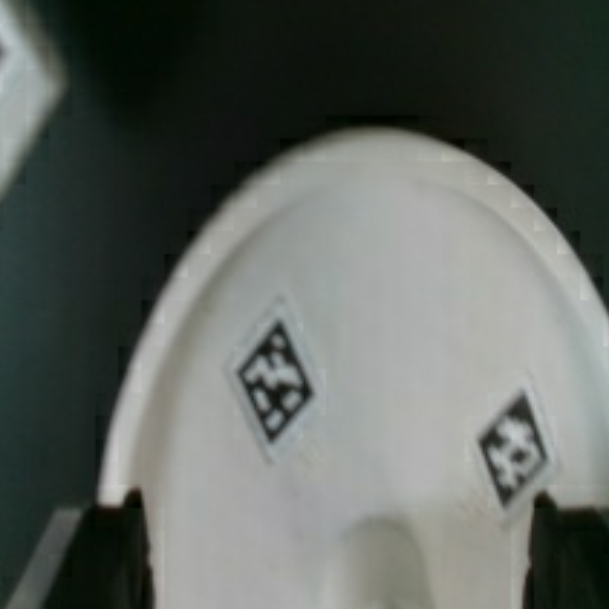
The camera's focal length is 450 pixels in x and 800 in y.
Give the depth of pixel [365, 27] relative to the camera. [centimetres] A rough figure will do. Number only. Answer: 15
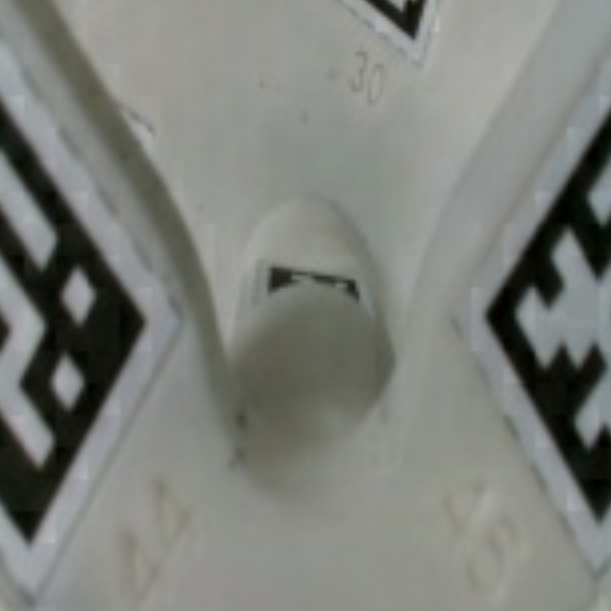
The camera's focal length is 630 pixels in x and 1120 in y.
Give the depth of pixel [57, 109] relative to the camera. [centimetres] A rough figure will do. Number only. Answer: 7
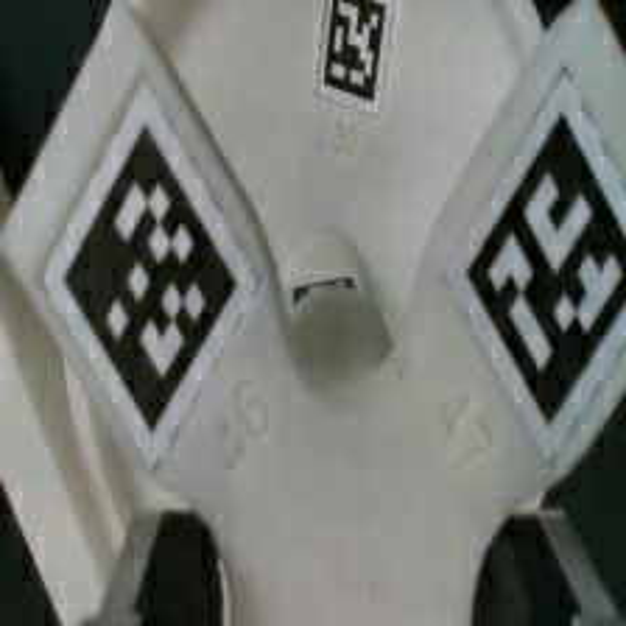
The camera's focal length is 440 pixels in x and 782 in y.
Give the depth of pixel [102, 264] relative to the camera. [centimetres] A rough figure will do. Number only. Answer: 6
